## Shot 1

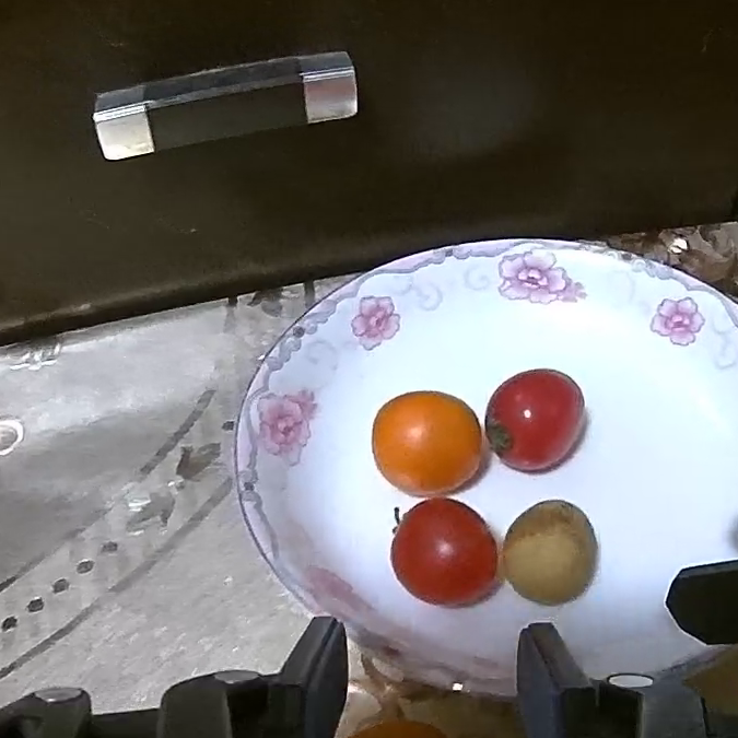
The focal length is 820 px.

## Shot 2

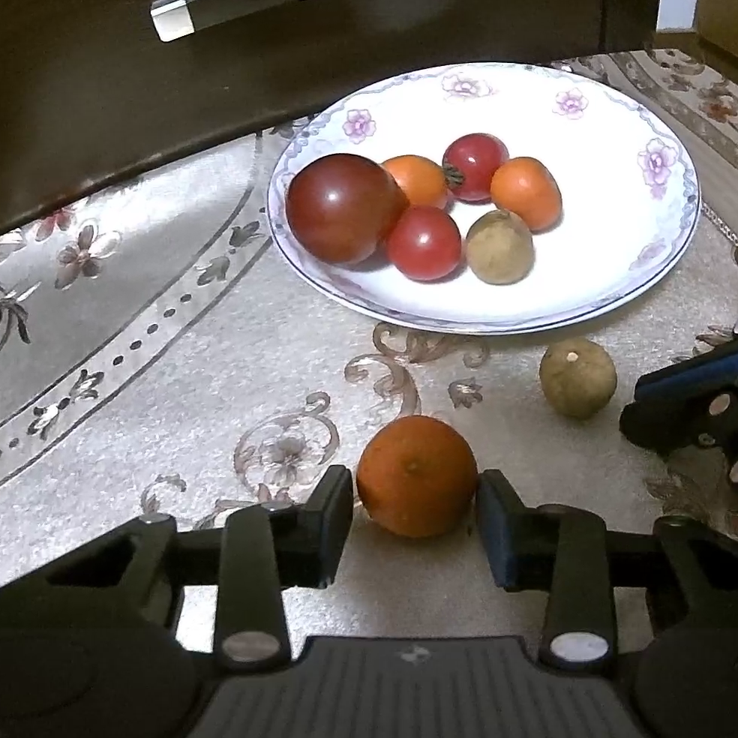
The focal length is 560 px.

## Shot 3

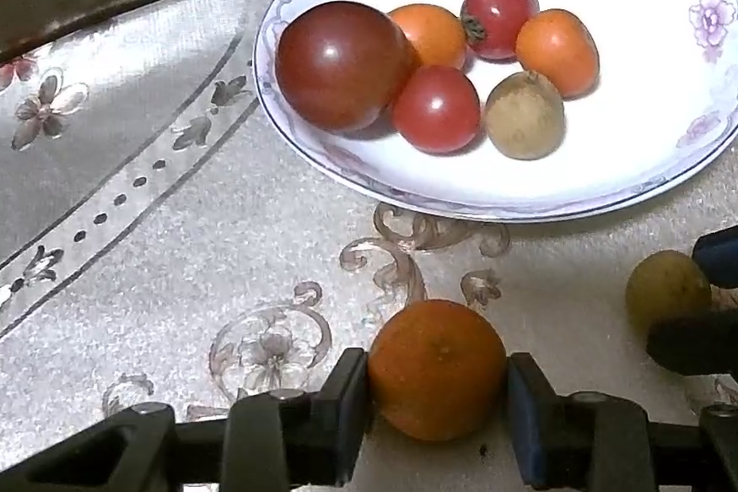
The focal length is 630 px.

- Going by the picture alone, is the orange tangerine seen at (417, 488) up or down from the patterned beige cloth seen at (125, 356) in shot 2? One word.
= down
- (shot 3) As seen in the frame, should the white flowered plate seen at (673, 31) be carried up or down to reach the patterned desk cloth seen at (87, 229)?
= down
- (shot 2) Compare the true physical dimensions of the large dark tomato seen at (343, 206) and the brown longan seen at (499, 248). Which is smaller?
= brown longan
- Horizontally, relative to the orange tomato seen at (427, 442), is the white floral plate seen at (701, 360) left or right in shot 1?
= right
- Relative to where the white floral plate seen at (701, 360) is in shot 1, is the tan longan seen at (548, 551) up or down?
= down
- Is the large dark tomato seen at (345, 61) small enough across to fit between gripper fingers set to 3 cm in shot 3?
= No
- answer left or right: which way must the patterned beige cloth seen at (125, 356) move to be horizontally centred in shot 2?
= right
